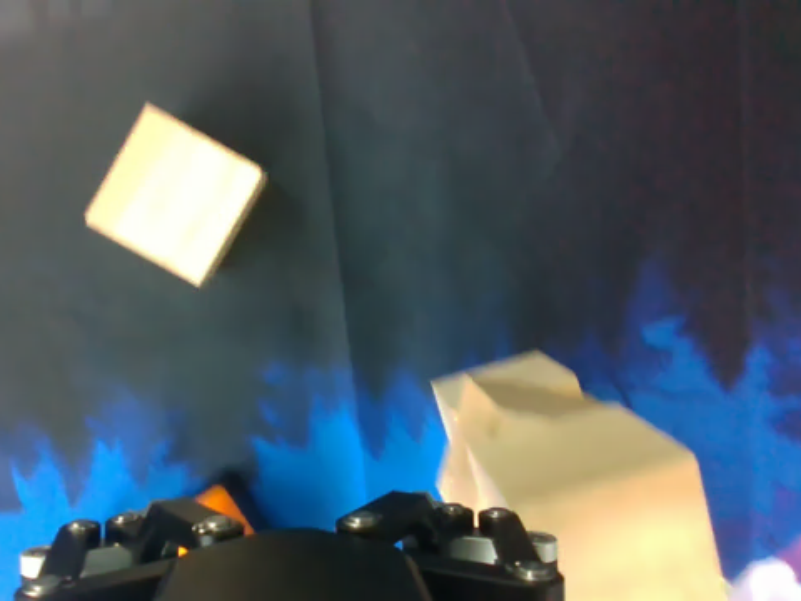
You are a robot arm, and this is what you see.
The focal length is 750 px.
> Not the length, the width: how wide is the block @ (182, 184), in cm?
6 centimetres.
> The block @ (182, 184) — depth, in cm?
34 centimetres.
